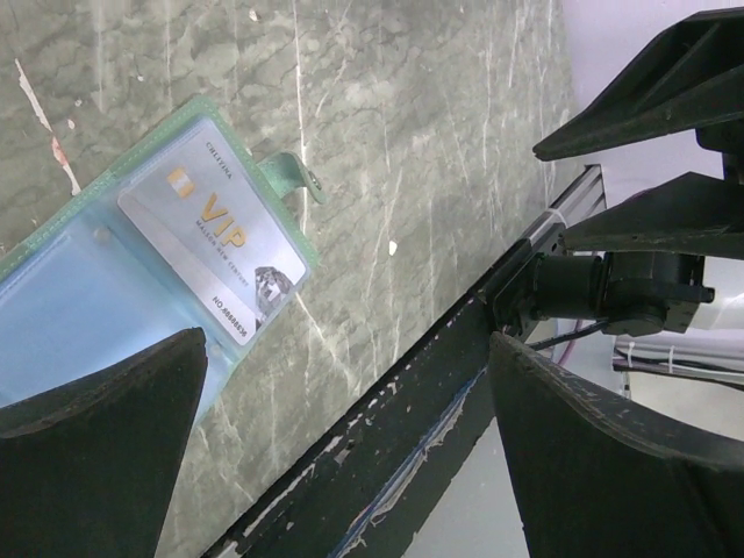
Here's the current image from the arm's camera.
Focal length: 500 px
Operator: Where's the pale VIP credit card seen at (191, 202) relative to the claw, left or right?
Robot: To center on the pale VIP credit card seen at (191, 202), the arm must translate left.
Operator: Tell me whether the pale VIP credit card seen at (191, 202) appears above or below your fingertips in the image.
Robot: In the image, the pale VIP credit card seen at (191, 202) is above the fingertips.
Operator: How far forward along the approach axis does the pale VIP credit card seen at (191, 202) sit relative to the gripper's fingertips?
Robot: The pale VIP credit card seen at (191, 202) lies ahead of the gripper tips, along the gripper axis, by 7.9 centimeters.
